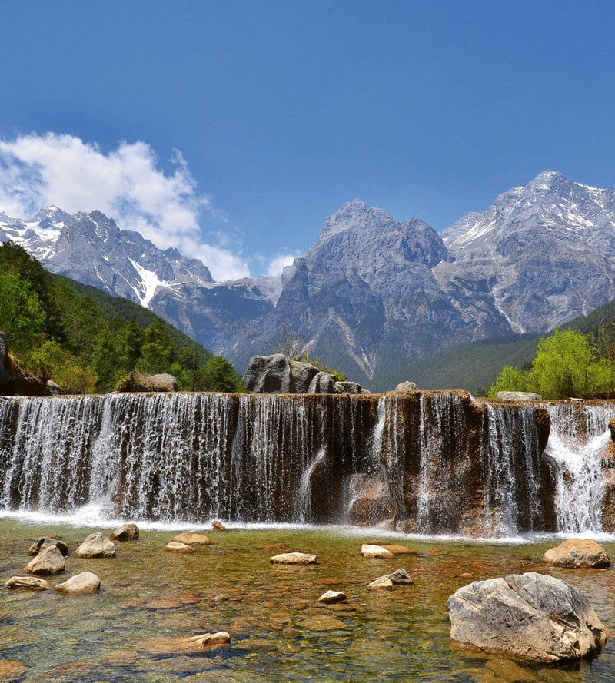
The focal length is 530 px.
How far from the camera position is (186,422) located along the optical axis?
70.4 feet

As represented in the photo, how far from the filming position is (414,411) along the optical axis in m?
20.0

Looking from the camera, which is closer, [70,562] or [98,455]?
[70,562]

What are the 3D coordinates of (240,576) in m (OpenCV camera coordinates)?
(-1.40, 4.91, 11.12)

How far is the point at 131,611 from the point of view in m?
8.66

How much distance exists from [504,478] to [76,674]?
1663 centimetres

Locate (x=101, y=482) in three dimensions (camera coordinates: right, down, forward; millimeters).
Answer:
(-8293, 5652, 21406)

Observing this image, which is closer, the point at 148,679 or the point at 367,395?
the point at 148,679

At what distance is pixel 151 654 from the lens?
6.88 metres

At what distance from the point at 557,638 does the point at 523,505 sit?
43.6ft

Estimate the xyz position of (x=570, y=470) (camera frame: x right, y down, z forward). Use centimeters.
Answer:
(1012, 496, 2047)

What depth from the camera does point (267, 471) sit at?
20812mm

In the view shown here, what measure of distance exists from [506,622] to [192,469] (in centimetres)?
1548

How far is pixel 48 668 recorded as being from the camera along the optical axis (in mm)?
6449

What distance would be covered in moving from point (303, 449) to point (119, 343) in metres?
64.9

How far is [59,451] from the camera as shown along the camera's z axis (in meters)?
22.3

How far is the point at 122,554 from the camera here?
43.8 feet

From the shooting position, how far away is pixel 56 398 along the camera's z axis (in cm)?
2303

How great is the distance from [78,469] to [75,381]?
83.3ft

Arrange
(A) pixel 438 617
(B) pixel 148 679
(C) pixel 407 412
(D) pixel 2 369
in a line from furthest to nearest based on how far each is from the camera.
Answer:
(D) pixel 2 369
(C) pixel 407 412
(A) pixel 438 617
(B) pixel 148 679

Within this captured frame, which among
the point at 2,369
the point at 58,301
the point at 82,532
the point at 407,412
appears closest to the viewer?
the point at 82,532

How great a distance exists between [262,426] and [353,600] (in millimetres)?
12109
